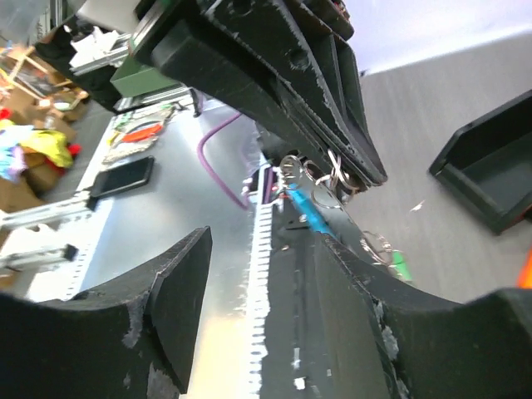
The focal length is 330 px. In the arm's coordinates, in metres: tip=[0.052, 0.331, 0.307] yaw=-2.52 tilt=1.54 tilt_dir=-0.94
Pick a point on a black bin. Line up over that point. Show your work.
Black bin: pixel (483, 165)
Going straight down, the gripper lands at: (354, 365)
Gap right in the picture ≈ 0.214 m
Gap up in the picture ≈ 0.232 m
Picture right, in the arm's axes = (cos(yaw), sin(yaw)) = (cos(-2.52), sin(-2.52)) = (-0.813, -0.582)
Picture up, in the arm's axes = (-sin(yaw), cos(yaw)) = (0.582, -0.813)
Move = gap right × picture right + gap up × picture up = 0.214 × (-0.813, -0.582) + 0.232 × (0.582, -0.813) = (-0.039, -0.313) m
Goal = tip + move = (0.052, 0.331) + (-0.039, -0.313) = (0.013, 0.018) m
Length of the move = √((-0.039)² + (-0.313)²) = 0.315 m
Lined up before the move (within 0.02 m)? 0.315 ≥ 0.02, so no
